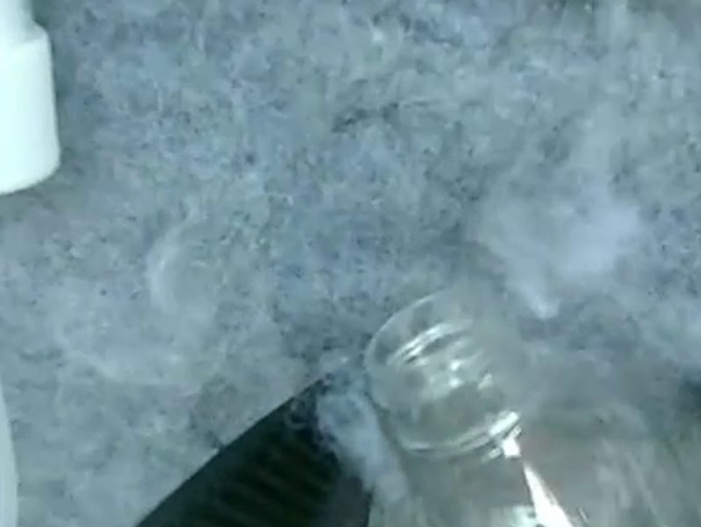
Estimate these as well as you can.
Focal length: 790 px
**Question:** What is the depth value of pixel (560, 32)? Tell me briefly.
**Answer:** The camera is 9.3 cm from pixel (560, 32).

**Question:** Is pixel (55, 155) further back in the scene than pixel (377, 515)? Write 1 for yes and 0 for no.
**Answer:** 0

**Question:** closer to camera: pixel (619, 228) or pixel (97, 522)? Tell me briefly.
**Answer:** The nearer one is pixel (619, 228).

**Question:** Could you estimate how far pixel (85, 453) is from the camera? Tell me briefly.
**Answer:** Pixel (85, 453) sits about 13.8 cm away.

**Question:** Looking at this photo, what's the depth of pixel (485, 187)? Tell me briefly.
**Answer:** 10.4 cm.

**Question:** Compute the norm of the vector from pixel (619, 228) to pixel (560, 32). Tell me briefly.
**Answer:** The distance is about 2.7 cm.

